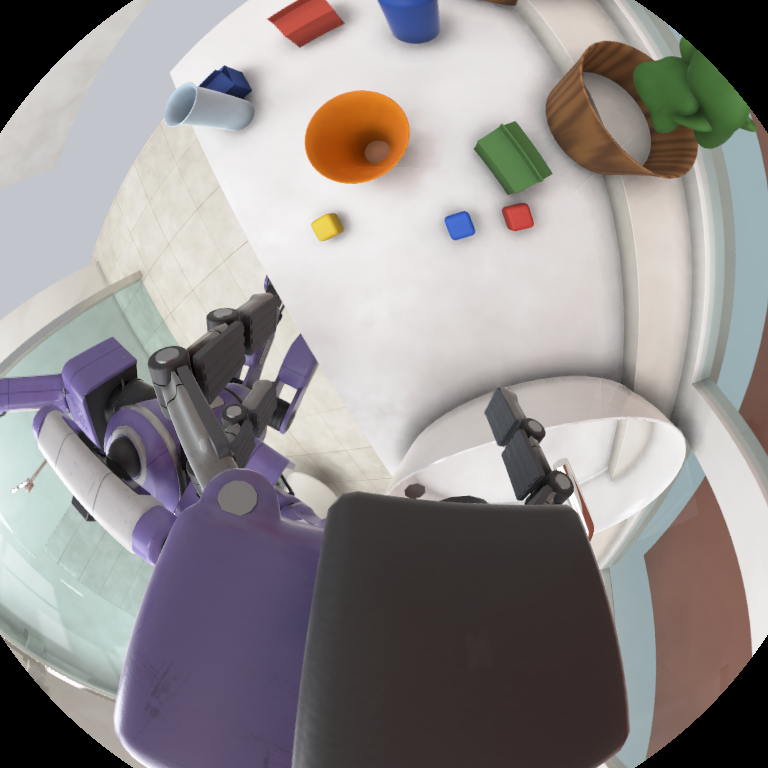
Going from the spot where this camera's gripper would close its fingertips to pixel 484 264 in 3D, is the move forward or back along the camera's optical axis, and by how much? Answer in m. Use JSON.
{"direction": "forward", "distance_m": 0.197}

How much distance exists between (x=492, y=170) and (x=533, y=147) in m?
0.067

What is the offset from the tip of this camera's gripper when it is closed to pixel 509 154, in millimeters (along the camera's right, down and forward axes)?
(139, -254, 57)

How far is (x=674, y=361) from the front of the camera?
291 mm

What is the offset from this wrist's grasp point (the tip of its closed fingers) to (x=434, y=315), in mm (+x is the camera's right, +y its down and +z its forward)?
(77, -104, 262)

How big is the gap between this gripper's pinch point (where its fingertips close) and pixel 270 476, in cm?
27.8

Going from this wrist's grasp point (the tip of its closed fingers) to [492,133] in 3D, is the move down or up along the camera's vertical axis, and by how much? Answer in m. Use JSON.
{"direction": "up", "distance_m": 0.276}

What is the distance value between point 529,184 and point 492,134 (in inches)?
2.84

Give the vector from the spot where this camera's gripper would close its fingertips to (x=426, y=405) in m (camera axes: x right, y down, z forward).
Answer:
(0.080, 0.044, 0.372)

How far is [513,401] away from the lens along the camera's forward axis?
5.62 inches

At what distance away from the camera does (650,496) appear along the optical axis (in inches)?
14.55

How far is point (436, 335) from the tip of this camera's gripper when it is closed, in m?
0.303

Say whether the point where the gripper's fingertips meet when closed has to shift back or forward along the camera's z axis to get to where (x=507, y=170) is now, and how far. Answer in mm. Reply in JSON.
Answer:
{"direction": "forward", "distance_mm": 75}

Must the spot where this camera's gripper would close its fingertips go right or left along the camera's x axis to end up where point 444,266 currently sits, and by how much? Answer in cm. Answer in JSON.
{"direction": "right", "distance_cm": 8.5}

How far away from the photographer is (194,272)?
141.3 centimetres

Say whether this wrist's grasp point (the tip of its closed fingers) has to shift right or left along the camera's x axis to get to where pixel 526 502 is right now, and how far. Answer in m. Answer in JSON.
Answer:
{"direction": "right", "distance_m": 0.065}

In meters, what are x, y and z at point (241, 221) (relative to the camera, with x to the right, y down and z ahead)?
(-0.243, -0.278, 0.372)

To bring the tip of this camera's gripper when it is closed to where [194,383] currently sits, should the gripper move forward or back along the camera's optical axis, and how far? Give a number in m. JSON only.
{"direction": "back", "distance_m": 0.091}

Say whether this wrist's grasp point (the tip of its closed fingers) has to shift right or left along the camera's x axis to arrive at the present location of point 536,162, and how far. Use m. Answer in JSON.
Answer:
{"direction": "right", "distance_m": 0.172}

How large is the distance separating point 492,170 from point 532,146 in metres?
0.067
